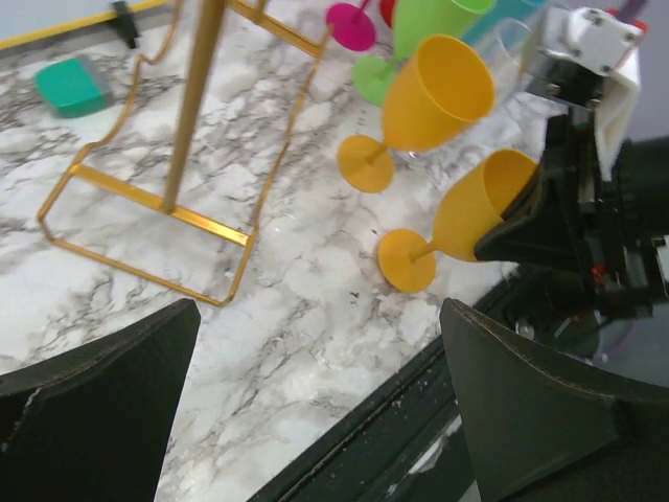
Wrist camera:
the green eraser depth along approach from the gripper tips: 260 mm
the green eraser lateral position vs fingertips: 225 mm left
